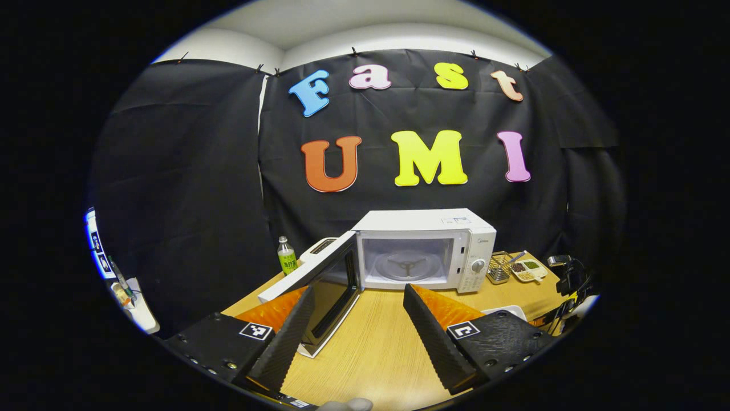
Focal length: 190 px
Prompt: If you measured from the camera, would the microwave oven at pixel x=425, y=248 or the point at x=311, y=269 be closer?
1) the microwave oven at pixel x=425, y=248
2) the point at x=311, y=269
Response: 2

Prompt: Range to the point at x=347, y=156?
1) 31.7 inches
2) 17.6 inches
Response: 1

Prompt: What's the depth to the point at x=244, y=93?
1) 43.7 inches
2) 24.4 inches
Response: 2

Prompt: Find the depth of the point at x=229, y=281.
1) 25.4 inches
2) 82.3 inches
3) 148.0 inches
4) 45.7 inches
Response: 1

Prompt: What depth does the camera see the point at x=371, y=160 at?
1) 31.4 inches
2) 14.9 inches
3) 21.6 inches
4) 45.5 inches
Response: 1

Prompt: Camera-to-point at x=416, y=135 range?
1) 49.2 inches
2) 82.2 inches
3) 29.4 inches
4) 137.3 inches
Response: 3

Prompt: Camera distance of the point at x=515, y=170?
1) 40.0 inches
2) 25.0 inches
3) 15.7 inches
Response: 2

